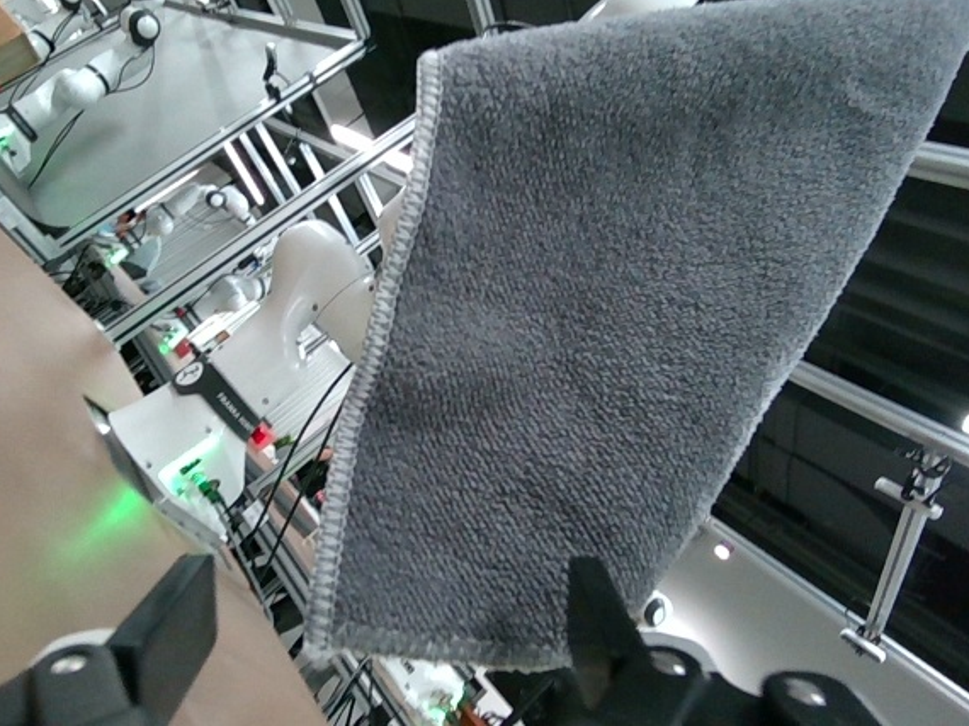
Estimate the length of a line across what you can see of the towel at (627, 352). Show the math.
Actual size ≈ 16.5 cm
Opposite edges: (557, 667), (705, 5)
Apparent size = √((705 - 557)² + (667 - 5)²) = 678 px
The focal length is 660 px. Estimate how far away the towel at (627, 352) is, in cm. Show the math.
Depth = focal length · actual size / apparent size = 660 · 16.5 / 678 = 16.1 cm
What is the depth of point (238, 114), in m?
2.23
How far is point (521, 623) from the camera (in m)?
0.15
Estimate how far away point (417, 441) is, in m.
0.15
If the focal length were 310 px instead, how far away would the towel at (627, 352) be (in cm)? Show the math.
Depth = focal length · actual size / apparent size = 310 · 16.5 / 678 = 7.5 cm
